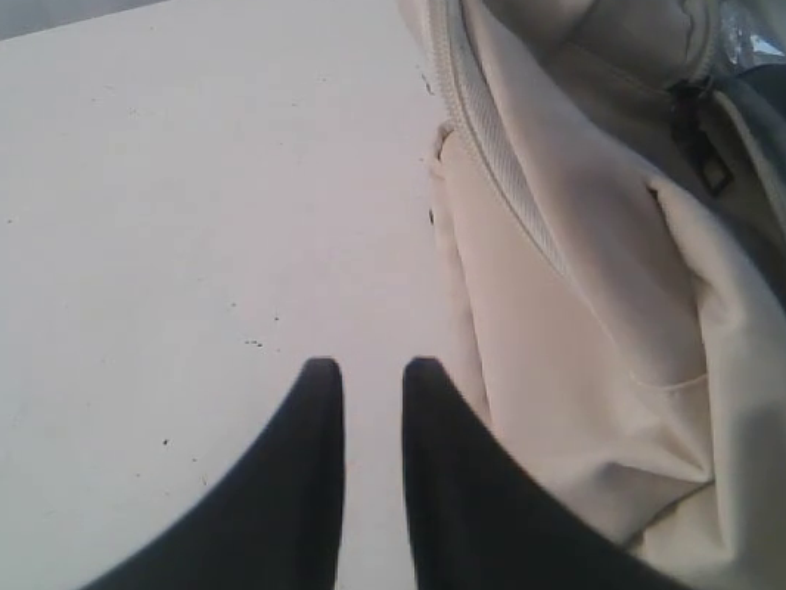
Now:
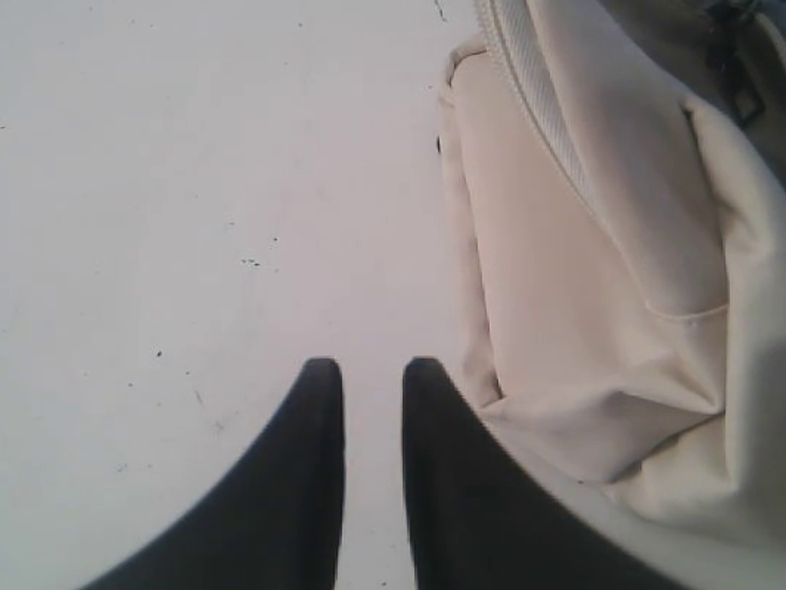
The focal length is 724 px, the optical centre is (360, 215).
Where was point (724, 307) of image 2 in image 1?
[704, 377]
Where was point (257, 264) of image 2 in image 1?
[259, 345]
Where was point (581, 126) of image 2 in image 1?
[553, 210]
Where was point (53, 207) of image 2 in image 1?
[59, 297]
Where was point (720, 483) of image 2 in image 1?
[718, 551]
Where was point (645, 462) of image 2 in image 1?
[646, 531]
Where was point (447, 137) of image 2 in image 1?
[439, 209]
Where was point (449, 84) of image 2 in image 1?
[438, 158]
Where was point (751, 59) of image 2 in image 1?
[714, 133]
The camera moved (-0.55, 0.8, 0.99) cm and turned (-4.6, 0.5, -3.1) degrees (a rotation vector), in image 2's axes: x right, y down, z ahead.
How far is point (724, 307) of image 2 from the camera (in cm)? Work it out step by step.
Same point in image 1: (704, 377)
Lens distortion: small
With the camera's turn undone = (704, 377) rotated by (4.6, -0.5, 3.1) degrees = (684, 334)
Shift in x = 684 - 724 = -40 px
Pixels from centre = 684 - 360 = 324 px
Depth = (focal length * move right - pixels from centre * move ahead) / shift = (724 * (-0.55) - 324 * 0.99) / (-40) = (-398.2 - 320.76) / (-40) = -718.96 / (-40) = 18.0 cm
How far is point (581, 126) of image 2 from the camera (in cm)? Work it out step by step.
Same point in image 1: (553, 210)
Lens distortion: small
With the camera's turn undone = (553, 210) rotated by (4.6, -0.5, 3.1) degrees = (548, 162)
Shift in y = 162 - 126 = 36 px
Pixels from centre = 162 - 215 = -53 px
Depth = (focal length * move down - pixels from centre * move ahead) / shift = (724 * 0.8 - (-53) * 0.99) / 36 = (579.2 - (-52.47)) / 36 = 631.67 / 36 = 17.5 cm
